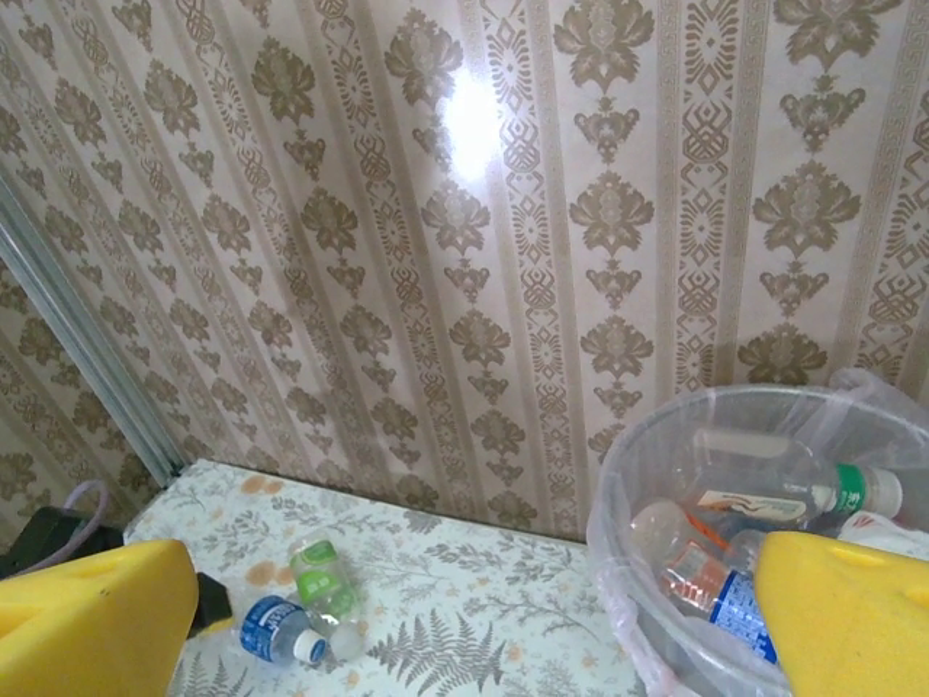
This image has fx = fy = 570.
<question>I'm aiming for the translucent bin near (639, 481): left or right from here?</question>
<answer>right</answer>
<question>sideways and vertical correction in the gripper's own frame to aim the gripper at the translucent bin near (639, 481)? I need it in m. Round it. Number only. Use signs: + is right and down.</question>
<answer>[0.14, 0.22]</answer>
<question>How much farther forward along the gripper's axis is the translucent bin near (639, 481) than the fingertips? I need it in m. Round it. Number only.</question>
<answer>0.30</answer>
